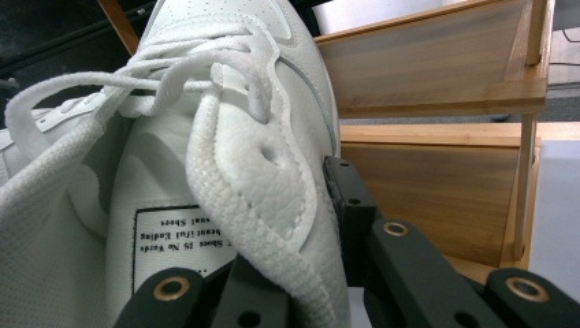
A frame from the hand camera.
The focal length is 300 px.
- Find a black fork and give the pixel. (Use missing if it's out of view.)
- missing
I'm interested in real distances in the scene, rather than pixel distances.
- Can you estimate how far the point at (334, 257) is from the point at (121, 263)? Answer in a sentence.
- The 3D distance between the point at (121, 263) and the point at (334, 257) comes to 2.7 inches.
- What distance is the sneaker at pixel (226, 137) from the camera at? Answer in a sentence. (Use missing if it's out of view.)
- From the viewpoint of this photo, the sneaker at pixel (226, 137) is 2.9 inches away.
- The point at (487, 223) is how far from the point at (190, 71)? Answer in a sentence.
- The estimated distance from the point at (487, 223) to the point at (190, 71) is 13.2 inches.
